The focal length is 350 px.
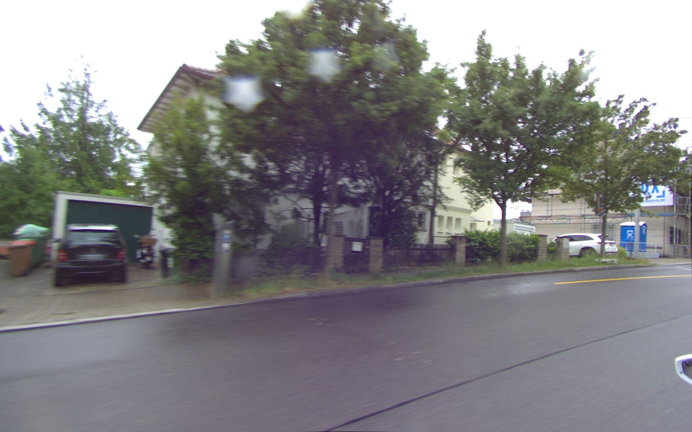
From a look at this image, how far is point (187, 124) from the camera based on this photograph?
9922mm

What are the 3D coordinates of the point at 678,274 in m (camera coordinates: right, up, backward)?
(10.41, -1.70, -11.21)

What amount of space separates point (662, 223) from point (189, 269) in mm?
32194

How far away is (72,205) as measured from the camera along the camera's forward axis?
42.5 feet

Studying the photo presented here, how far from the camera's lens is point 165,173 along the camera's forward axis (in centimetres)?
900

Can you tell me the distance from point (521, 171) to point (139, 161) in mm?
11200

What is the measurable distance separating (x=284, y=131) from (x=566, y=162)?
926 cm

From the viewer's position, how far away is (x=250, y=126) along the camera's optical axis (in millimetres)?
7147

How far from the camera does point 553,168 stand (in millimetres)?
13464

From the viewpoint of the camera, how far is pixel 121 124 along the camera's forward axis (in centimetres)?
2956

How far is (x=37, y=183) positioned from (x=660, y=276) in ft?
87.7

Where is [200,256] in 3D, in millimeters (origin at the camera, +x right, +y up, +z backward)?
(-4331, -1052, -10353)

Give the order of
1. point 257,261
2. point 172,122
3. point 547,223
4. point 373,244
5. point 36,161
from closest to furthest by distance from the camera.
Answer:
point 172,122
point 257,261
point 373,244
point 36,161
point 547,223

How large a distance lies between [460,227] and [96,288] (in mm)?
15566

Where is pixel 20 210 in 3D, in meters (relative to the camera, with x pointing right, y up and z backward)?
(-16.45, 0.40, -17.76)

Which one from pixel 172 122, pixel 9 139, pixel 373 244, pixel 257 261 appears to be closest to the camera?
pixel 172 122

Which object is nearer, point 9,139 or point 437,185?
point 437,185

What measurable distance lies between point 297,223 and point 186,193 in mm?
5023

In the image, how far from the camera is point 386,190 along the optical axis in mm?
14524

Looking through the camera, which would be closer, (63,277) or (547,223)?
(63,277)

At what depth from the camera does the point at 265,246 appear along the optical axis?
11610mm

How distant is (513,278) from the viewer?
391 inches

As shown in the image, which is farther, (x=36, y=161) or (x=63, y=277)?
(x=36, y=161)
